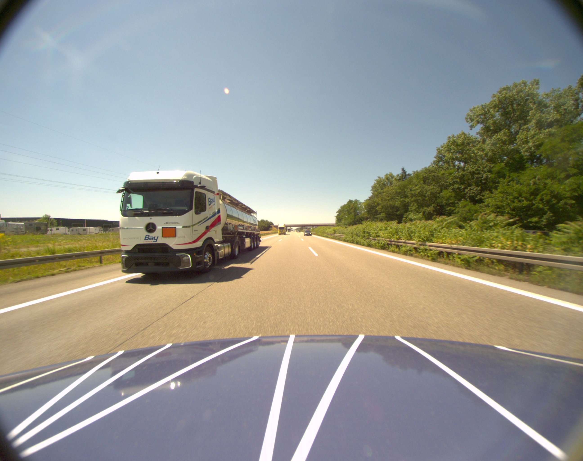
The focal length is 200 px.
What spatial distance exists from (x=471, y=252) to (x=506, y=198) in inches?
1286

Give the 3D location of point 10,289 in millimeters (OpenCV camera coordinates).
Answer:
(-9159, 1827, 6644)

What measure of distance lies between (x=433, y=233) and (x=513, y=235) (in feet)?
10.7

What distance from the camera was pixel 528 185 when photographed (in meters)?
27.8

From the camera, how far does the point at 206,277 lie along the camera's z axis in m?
7.54

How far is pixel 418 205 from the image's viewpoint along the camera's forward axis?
46976 mm

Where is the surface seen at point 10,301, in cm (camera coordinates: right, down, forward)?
(-736, 179, 534)

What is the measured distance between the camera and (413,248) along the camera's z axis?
10885mm

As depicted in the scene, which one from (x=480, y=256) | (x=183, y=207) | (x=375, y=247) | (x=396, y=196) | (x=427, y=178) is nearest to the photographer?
(x=480, y=256)

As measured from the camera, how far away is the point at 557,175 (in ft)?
92.3

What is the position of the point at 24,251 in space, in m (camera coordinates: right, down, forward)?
(-15.94, 1.11, 12.19)

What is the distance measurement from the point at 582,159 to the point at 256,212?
43.6m

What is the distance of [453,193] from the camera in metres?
41.0

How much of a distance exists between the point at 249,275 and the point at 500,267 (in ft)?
28.8

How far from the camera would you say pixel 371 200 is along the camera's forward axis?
7731cm

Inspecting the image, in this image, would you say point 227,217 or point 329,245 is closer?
point 227,217

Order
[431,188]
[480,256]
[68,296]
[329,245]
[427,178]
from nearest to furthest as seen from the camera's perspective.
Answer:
1. [68,296]
2. [480,256]
3. [329,245]
4. [431,188]
5. [427,178]

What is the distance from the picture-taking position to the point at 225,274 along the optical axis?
26.4 feet

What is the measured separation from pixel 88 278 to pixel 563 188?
48182mm

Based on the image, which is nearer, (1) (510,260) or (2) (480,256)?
(1) (510,260)

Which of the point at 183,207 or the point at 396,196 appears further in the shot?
the point at 396,196

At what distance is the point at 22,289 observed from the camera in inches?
259

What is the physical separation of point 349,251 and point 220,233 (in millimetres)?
9012
